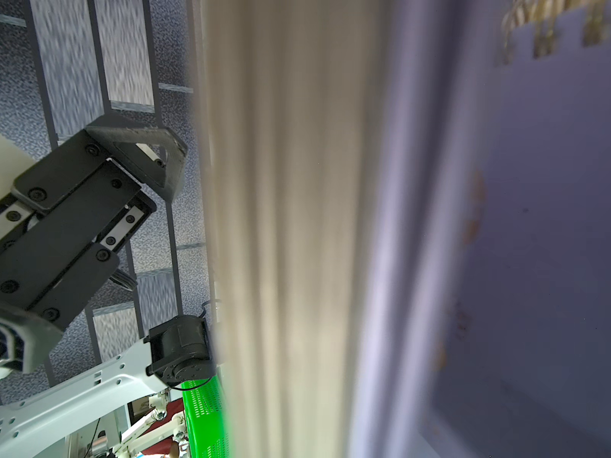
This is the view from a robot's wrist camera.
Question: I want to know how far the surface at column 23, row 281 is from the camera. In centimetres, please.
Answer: Approx. 14.5 centimeters

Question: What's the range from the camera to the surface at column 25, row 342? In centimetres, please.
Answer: Approx. 12.7 centimeters

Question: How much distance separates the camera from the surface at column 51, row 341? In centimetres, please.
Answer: Approx. 14.3 centimeters

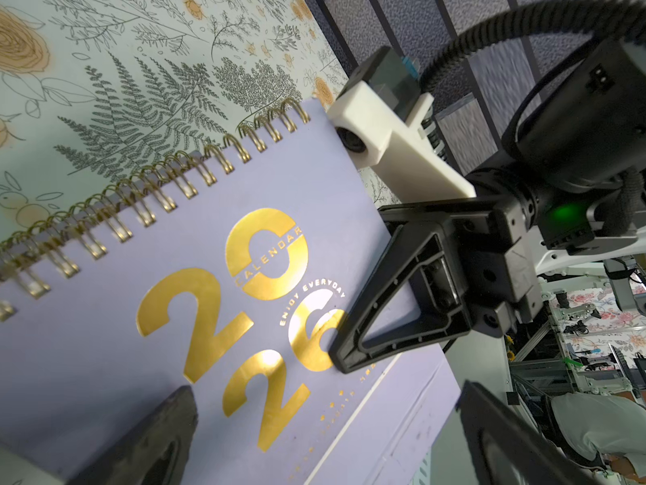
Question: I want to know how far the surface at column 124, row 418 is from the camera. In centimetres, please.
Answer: Approx. 8.9 centimeters

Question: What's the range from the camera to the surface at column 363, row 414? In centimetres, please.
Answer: Approx. 15.1 centimeters

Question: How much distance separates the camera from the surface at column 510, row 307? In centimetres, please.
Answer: Approx. 14.7 centimeters

